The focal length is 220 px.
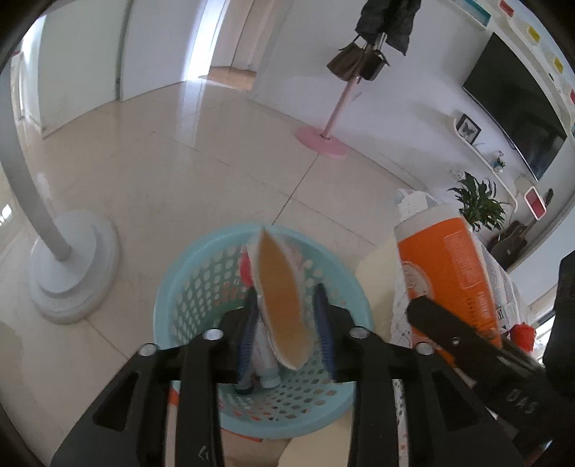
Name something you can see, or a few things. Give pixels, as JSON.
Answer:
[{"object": "orange peel", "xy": [282, 298]}]

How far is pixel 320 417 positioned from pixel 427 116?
5.600 feet

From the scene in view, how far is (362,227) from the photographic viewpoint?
96.4cm

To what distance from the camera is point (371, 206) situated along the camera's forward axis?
3.648 ft

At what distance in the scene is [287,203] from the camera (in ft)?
2.92

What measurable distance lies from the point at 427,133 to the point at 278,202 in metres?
1.26

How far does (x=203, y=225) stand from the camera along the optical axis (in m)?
0.69

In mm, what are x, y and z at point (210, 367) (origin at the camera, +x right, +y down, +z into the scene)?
(-26, 44, 63)

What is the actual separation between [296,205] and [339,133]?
0.95 metres

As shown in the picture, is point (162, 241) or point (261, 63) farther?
point (261, 63)

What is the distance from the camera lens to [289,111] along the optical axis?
59.16 inches

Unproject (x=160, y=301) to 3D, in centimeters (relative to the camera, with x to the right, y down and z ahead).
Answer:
(-13.8, 6.8, 20.4)

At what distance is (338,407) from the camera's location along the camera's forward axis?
0.618 feet

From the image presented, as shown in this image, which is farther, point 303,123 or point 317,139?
point 303,123

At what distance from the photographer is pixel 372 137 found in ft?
4.69

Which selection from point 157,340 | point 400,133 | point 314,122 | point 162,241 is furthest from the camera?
point 314,122

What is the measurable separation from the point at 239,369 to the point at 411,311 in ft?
0.33

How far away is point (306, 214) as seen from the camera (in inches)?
34.87
